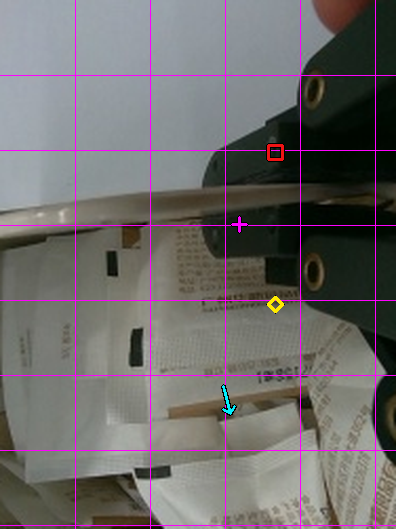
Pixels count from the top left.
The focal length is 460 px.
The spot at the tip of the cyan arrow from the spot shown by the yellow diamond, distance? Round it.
1 in
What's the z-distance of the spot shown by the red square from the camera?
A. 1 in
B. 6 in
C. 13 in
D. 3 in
D. 3 in
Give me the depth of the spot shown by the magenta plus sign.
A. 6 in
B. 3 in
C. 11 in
B. 3 in
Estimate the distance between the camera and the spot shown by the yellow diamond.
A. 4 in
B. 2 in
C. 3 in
A. 4 in
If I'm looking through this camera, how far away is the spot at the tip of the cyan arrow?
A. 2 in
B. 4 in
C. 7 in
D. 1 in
B. 4 in
